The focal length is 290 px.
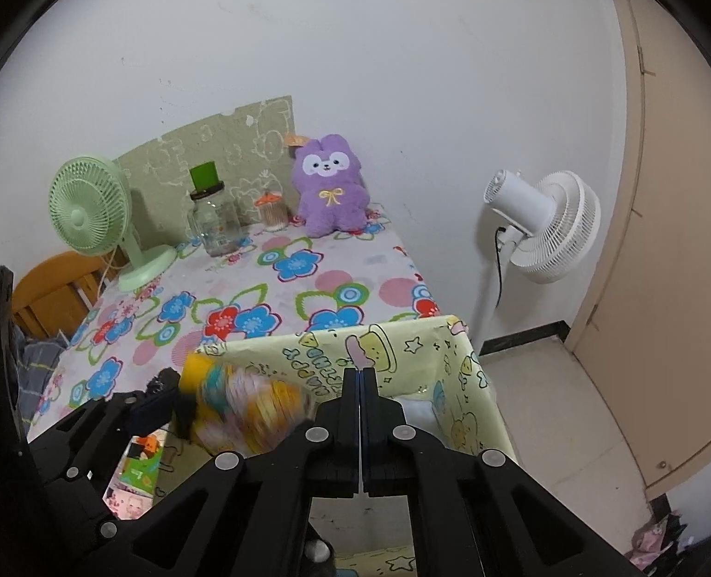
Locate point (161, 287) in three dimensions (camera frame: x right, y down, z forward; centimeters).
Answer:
(-38.3, -0.8, 46.9)

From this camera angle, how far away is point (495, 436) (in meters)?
0.120

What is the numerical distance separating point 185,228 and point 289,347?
61.0cm

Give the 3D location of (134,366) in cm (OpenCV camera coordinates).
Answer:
(-31.6, 10.6, 30.6)

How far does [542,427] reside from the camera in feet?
2.668

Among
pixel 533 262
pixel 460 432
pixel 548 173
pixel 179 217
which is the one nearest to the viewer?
pixel 460 432

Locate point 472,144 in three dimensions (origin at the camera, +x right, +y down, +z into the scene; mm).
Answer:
(285, -361, 598)

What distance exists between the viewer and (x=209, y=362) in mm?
133

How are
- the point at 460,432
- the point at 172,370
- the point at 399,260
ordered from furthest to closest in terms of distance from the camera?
1. the point at 399,260
2. the point at 172,370
3. the point at 460,432

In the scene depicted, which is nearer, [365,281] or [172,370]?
[172,370]

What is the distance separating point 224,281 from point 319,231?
0.194 m

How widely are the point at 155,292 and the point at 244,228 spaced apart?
0.258 m

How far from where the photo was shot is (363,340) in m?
0.190

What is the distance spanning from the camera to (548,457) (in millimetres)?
713

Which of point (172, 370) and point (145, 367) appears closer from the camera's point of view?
point (172, 370)

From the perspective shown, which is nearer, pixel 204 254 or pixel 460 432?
pixel 460 432

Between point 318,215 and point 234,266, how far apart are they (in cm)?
18.0

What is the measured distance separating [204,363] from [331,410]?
0.081 metres

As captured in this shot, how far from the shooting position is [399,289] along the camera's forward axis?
38.1 centimetres

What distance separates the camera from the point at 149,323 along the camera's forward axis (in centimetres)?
38.2

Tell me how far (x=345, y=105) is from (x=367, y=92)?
57 millimetres

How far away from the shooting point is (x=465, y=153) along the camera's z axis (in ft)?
2.006

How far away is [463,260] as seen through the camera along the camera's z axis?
798 millimetres
